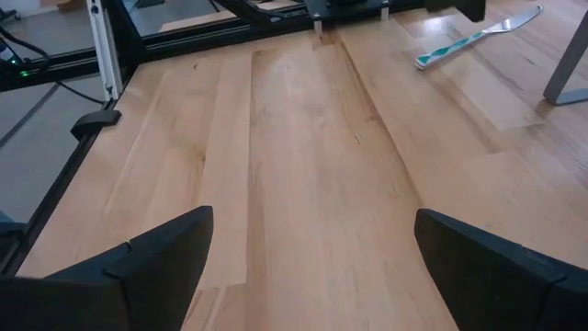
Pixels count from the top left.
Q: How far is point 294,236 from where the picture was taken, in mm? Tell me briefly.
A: Looking through the camera, point 294,236 is about 225 millimeters away.
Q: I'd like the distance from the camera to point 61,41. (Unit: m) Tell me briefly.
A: The range from the camera to point 61,41 is 3.232 meters.
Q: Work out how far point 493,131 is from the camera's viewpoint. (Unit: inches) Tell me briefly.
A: From the lens, point 493,131 is about 10.4 inches away.
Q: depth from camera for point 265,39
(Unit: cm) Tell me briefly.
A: The estimated depth of point 265,39 from the camera is 48.8 centimeters.
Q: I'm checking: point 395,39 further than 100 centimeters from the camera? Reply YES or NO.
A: NO
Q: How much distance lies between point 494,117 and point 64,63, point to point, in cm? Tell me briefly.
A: The estimated distance from point 64,63 to point 494,117 is 63.8 centimeters.
